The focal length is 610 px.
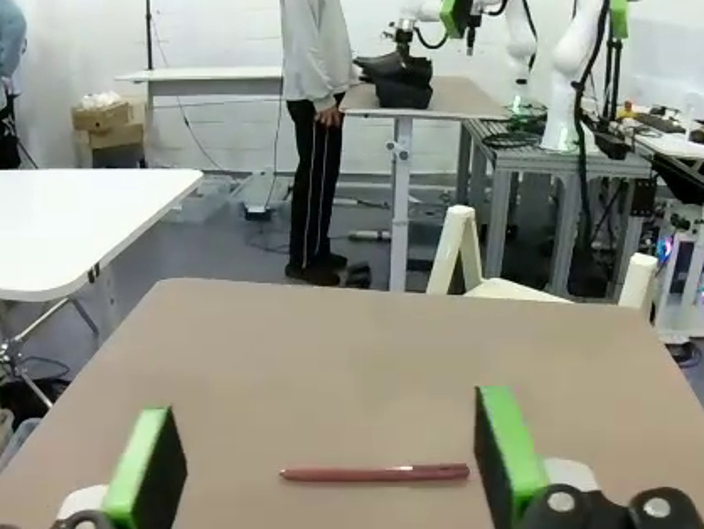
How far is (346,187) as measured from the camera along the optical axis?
416.9 centimetres

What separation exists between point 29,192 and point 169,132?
3050 millimetres

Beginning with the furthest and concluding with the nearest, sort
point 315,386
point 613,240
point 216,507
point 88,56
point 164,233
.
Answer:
1. point 88,56
2. point 164,233
3. point 613,240
4. point 315,386
5. point 216,507

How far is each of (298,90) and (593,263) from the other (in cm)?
148.8

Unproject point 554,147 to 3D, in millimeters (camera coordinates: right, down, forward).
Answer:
(749, -425, 2137)

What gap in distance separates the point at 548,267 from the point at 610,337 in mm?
1957

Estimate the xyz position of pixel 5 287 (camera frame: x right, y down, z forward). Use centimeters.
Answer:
(-44.8, 3.2, 70.6)

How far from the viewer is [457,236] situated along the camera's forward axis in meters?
1.193

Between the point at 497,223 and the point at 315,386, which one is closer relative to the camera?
the point at 315,386

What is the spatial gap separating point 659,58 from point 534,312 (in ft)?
6.830

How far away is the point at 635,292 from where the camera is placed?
0.943 m

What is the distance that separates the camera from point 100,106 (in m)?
3.557

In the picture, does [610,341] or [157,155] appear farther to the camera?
[157,155]

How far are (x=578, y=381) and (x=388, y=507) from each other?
0.826 feet

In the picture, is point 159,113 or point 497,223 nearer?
point 497,223

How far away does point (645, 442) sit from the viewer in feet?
1.562

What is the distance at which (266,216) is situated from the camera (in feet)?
12.521

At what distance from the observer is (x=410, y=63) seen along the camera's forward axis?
7.207ft

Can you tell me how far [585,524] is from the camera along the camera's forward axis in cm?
9.8

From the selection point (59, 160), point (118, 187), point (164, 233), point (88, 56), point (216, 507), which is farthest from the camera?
point (59, 160)

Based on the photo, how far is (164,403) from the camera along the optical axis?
512 mm

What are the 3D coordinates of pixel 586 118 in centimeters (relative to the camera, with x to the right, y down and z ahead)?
(106.5, -64.8, 256.7)

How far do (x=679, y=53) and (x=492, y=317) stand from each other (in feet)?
6.915
